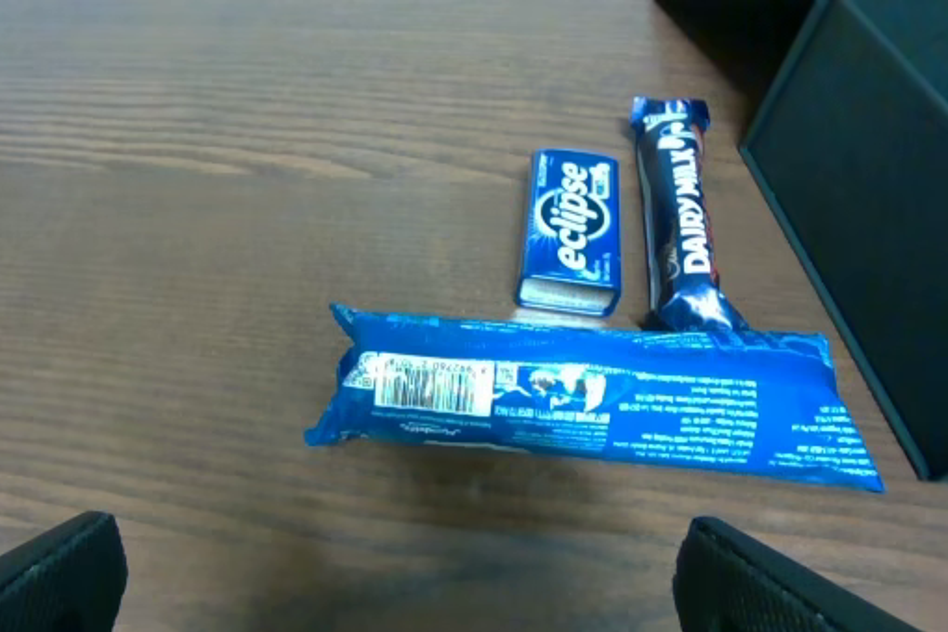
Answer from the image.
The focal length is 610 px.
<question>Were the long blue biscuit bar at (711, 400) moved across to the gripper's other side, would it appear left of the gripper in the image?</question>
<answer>Yes.</answer>
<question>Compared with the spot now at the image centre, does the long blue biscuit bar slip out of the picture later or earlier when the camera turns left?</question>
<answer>Earlier.</answer>
